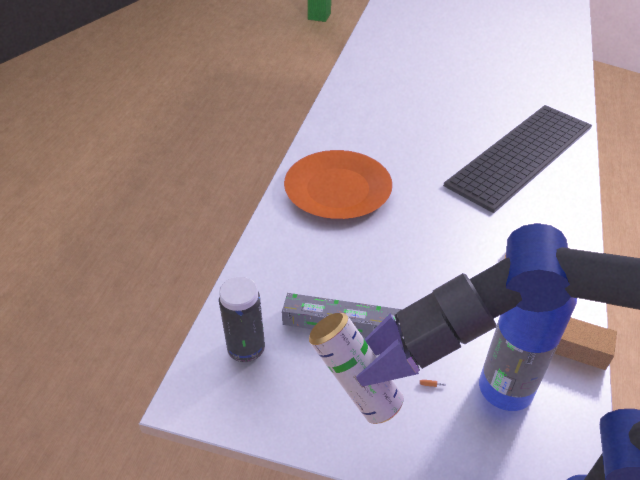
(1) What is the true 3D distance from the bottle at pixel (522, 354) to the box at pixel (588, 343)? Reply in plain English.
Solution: Straight-line distance, the bottle at pixel (522, 354) to the box at pixel (588, 343): 0.209 m.
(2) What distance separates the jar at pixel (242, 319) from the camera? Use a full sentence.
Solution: From the viewpoint of this photo, the jar at pixel (242, 319) is 0.941 m away.
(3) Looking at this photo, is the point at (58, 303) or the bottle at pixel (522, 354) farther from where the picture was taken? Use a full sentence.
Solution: Depth comparison of the point at (58, 303) and the bottle at pixel (522, 354): the farther is the point at (58, 303).
